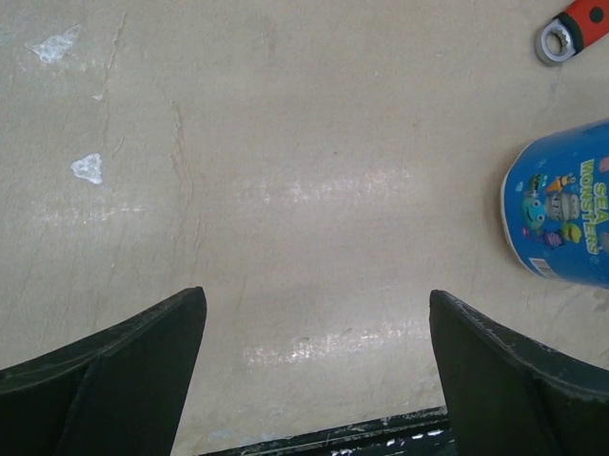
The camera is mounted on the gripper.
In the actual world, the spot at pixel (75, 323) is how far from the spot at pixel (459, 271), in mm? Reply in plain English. Between the spot at pixel (75, 323) and the spot at pixel (459, 271), the distance is 251 mm.
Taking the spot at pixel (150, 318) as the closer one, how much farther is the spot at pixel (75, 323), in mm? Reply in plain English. The distance from the camera to the spot at pixel (75, 323) minus the distance to the spot at pixel (150, 318) comes out to 133 mm.
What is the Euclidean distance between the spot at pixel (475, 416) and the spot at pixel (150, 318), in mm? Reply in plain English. The straight-line distance between the spot at pixel (475, 416) and the spot at pixel (150, 318) is 87 mm.
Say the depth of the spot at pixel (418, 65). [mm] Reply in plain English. The spot at pixel (418, 65) sits 287 mm from the camera.
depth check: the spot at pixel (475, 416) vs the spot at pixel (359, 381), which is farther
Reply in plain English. Of the spot at pixel (475, 416) and the spot at pixel (359, 381), the more remote from the camera is the spot at pixel (359, 381).
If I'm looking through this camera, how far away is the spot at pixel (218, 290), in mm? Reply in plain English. Judging by eye, the spot at pixel (218, 290) is 261 mm from the camera.
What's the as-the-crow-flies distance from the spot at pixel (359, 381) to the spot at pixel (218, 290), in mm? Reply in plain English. The distance from the spot at pixel (359, 381) to the spot at pixel (218, 290) is 114 mm.
